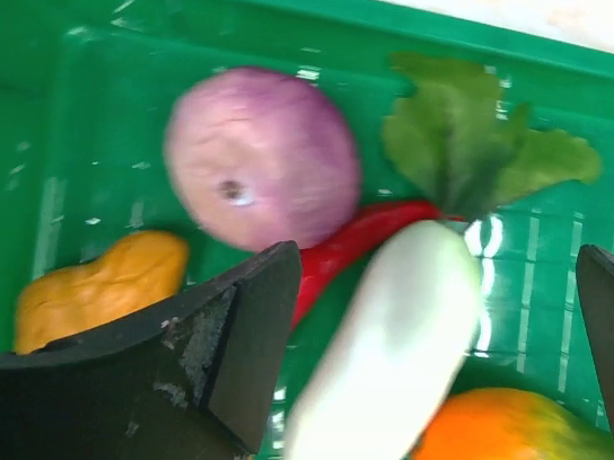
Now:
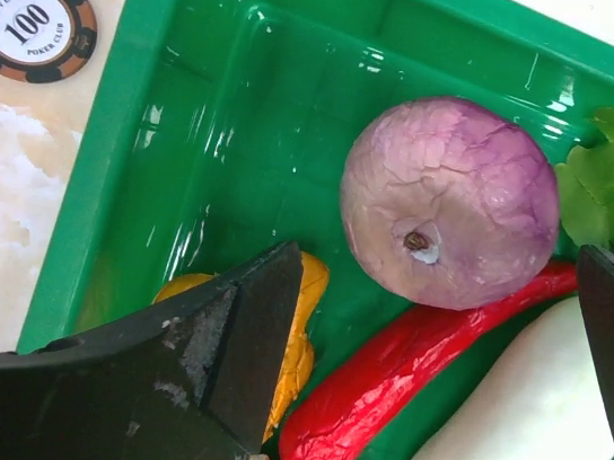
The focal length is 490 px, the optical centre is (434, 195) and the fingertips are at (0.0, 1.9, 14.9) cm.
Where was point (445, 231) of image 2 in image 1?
[251, 174]
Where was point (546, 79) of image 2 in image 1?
[336, 39]
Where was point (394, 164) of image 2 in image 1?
[194, 126]
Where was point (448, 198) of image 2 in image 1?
[244, 145]
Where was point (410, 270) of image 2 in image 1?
[233, 216]
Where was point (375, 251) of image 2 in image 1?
[203, 210]
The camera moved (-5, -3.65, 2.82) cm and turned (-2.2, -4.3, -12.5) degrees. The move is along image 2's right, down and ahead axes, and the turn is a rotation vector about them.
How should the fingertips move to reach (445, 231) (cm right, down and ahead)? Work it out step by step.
Match in image 1: (251, 174)
Lens distortion: small
With the camera's turn undone = (251, 174) rotated by (2.2, 4.3, 12.5) degrees = (302, 122)
Shift in x = 302 - 445 = -143 px
Pixels from centre = 302 - 434 = -132 px
Depth = (focal length * move right - pixels from centre * move ahead) / shift = (490 * (-5) - (-132) * 2.82) / (-143) = (-2450 - (-372.24)) / (-143) = -2077.76 / (-143) = 14.5 cm
Right of the camera = (x - centre x) * depth / focal length = (445 - 434) * 14.5 / 490 = 0.3 cm
Down from the camera = (y - centre y) * depth / focal length = (231 - 195) * 14.5 / 490 = 1.1 cm
Offset = (right, down, depth) - fingertips = (0.3, 1.1, 14.5) - (0.0, 1.9, 14.9) = (0.3, -0.8, -0.4) cm
Between the fingers? yes
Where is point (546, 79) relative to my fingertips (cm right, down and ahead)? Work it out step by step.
Match in image 1: (336, 39)
Lens distortion: small
With the camera's turn undone = (336, 39) rotated by (2.2, 4.3, 12.5) degrees = (410, 6)
Shift in x = 410 - 546 = -136 px
Pixels from centre = 410 - 434 = -24 px
Depth = (focal length * move right - pixels from centre * move ahead) / shift = (490 * (-5) - (-24) * 2.82) / (-136) = (-2450 - (-67.68)) / (-136) = -2382.32 / (-136) = 17.5 cm
Right of the camera = (x - centre x) * depth / focal length = (546 - 434) * 17.5 / 490 = 4.0 cm
Down from the camera = (y - centre y) * depth / focal length = (79 - 195) * 17.5 / 490 = -4.1 cm
Offset = (right, down, depth) - fingertips = (4.0, -4.1, 17.5) - (0.0, 1.9, 14.9) = (4.0, -6.0, 2.6) cm
Between the fingers? no
